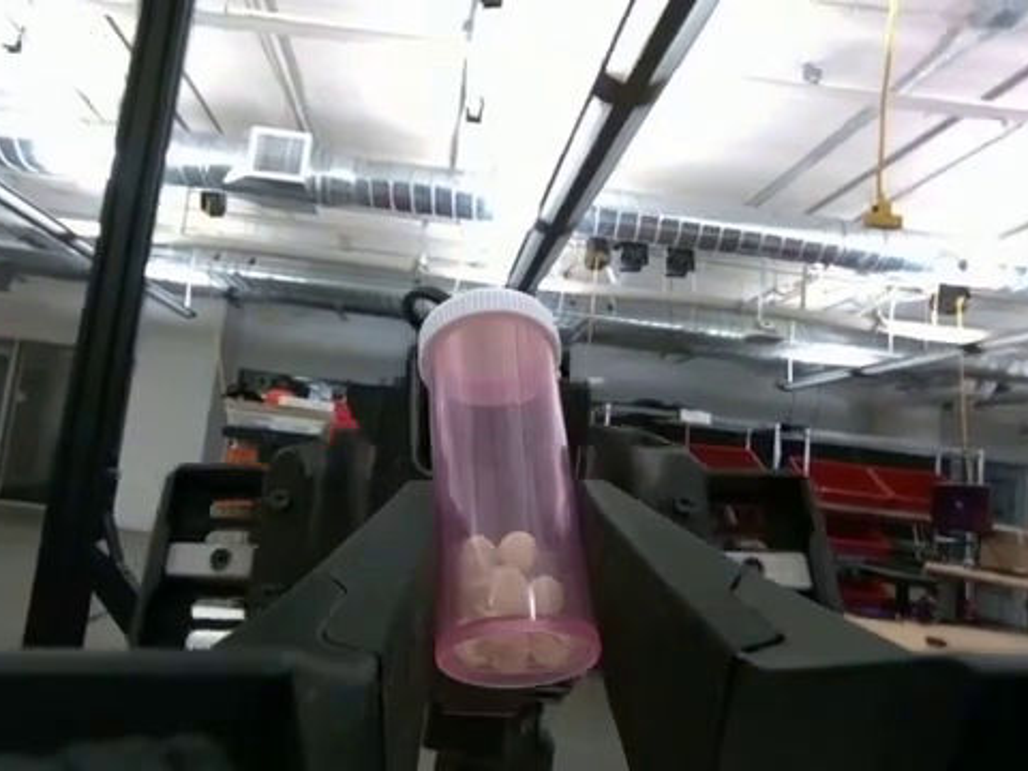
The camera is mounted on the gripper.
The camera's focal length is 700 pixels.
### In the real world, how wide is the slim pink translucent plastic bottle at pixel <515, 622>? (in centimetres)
2.0 cm

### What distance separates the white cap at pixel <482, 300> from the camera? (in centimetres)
12.1 cm

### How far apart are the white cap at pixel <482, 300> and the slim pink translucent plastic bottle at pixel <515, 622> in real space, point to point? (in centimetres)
5.6 cm

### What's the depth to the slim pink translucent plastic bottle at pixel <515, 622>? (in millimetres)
86 mm

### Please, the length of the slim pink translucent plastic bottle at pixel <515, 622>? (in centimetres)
6.4 cm

